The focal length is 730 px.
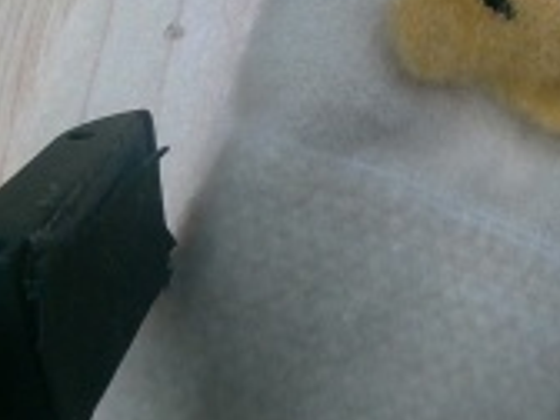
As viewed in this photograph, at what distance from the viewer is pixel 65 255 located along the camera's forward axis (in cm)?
8.0

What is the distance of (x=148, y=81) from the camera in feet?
0.528

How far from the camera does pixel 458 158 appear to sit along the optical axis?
0.125 m

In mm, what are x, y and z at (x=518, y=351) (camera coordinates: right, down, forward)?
(40, 24, 118)

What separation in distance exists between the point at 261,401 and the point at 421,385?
2.7 centimetres

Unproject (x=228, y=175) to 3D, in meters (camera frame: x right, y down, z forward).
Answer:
(-0.008, -0.006, 0.125)

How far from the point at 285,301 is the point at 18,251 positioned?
5.9 centimetres

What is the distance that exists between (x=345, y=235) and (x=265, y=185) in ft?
0.053

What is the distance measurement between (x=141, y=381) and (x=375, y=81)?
6.3 centimetres

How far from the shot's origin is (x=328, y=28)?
130 millimetres

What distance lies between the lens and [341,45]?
129mm

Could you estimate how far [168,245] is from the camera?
0.378ft

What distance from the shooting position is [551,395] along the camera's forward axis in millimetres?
117

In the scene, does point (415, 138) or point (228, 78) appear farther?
point (228, 78)

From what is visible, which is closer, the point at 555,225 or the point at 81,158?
the point at 81,158

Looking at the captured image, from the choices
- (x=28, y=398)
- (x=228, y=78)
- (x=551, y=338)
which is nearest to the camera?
(x=28, y=398)

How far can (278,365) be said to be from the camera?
12.5 centimetres

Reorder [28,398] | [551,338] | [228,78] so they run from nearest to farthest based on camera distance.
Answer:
[28,398] → [551,338] → [228,78]

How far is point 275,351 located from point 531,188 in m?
0.053

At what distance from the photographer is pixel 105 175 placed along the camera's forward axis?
0.300 ft

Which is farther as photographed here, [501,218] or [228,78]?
[228,78]

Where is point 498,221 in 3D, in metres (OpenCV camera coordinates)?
(0.038, 0.002, 0.122)
